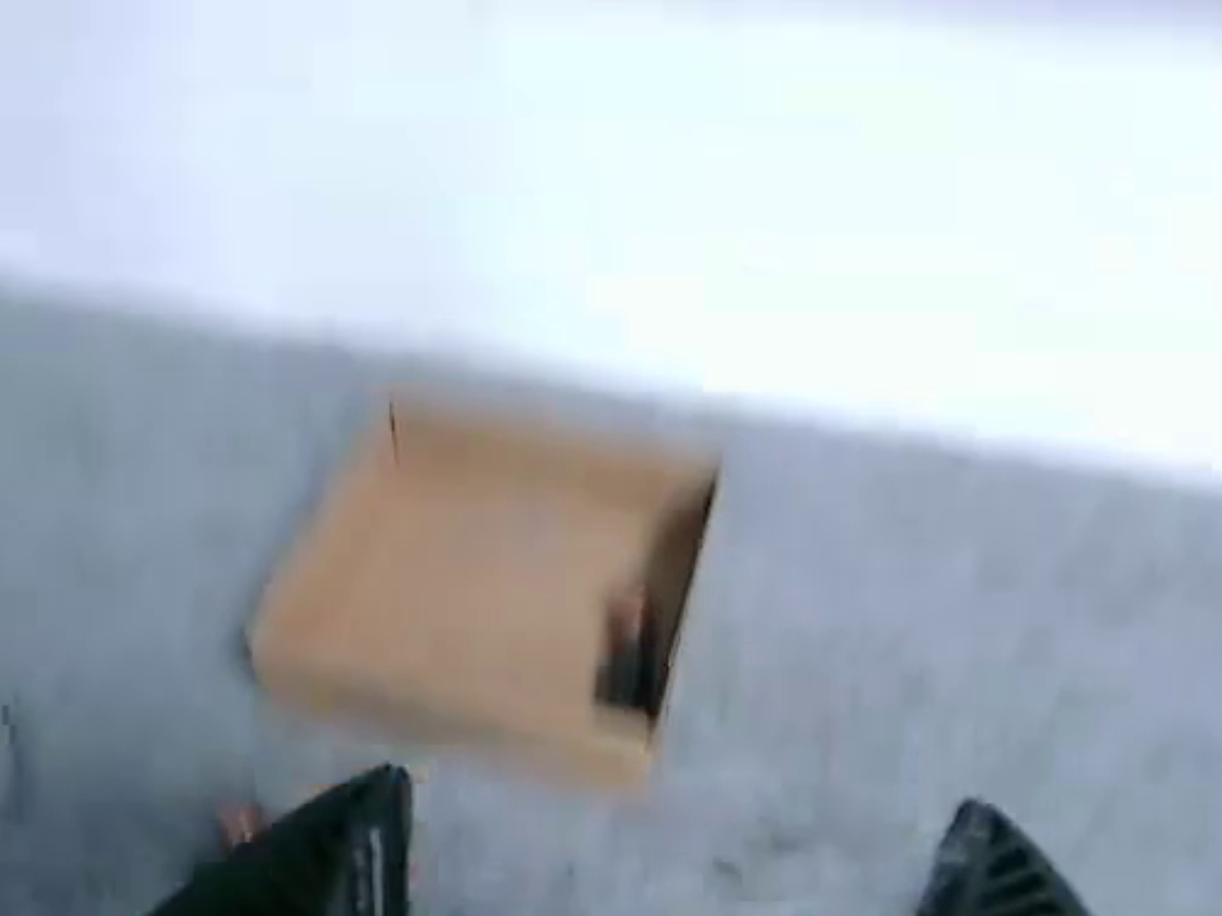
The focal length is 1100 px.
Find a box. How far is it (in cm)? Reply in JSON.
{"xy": [437, 606], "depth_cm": 45.4}
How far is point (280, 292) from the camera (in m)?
0.597
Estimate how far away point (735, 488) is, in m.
0.494
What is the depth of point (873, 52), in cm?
43.4
